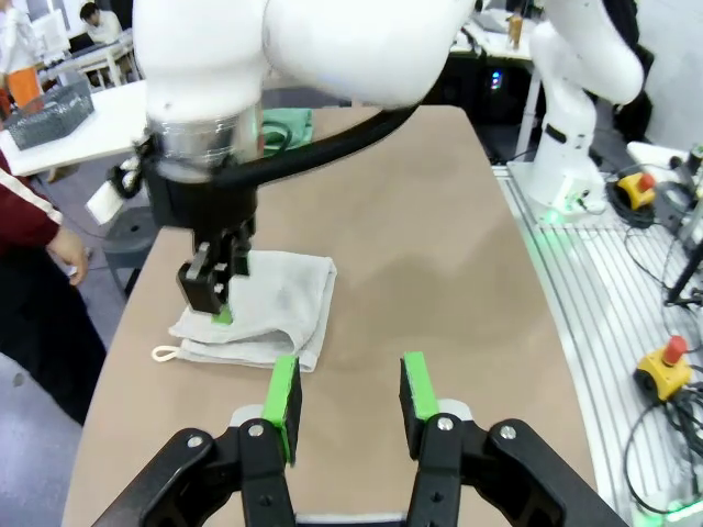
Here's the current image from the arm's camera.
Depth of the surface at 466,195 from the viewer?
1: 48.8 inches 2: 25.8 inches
2
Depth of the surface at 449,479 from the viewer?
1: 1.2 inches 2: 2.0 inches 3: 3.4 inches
3
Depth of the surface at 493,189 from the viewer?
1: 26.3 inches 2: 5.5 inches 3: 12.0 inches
1
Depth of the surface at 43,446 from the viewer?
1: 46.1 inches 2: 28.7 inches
1
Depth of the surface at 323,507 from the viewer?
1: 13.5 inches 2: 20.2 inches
1
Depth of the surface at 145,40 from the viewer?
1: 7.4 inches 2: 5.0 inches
1
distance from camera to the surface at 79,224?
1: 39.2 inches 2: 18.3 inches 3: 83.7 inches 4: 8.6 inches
3
